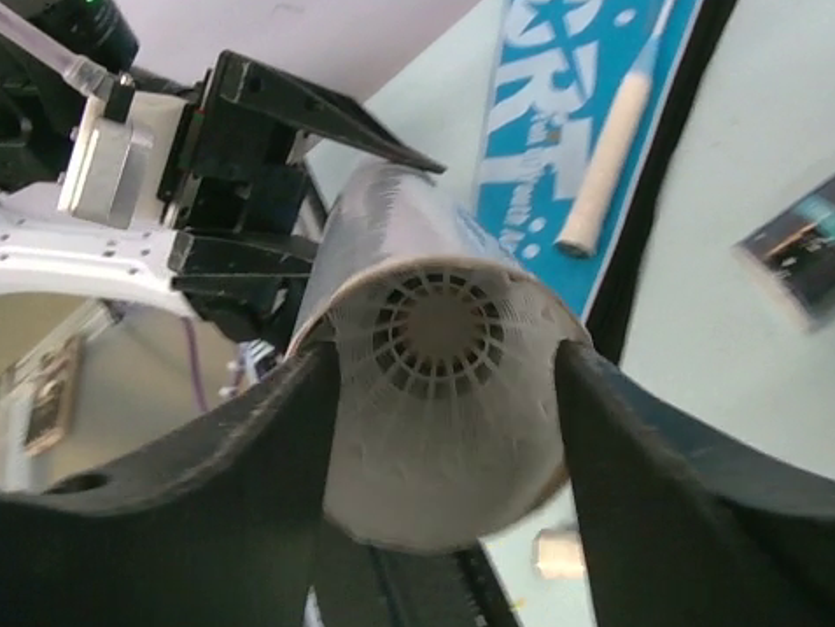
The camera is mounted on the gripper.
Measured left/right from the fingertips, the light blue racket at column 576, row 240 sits 9.5 cm to the right.
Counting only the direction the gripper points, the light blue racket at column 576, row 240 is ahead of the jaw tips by 26.1 cm.
